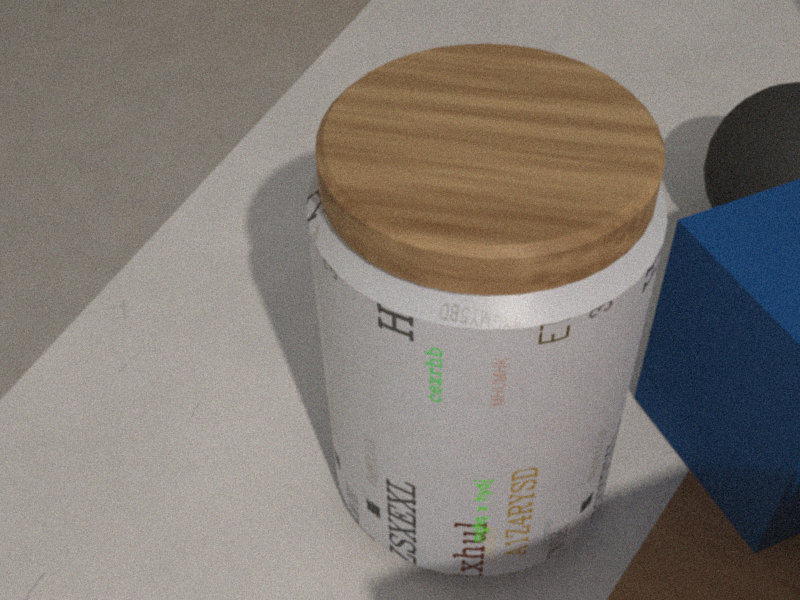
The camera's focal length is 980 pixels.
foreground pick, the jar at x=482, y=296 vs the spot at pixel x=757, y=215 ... the jar at x=482, y=296
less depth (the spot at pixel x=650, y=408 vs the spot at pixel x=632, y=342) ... the spot at pixel x=632, y=342
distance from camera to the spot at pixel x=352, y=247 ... 8.8 inches
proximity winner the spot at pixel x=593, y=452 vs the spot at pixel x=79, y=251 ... the spot at pixel x=593, y=452
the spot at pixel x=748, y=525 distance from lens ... 11.9 inches
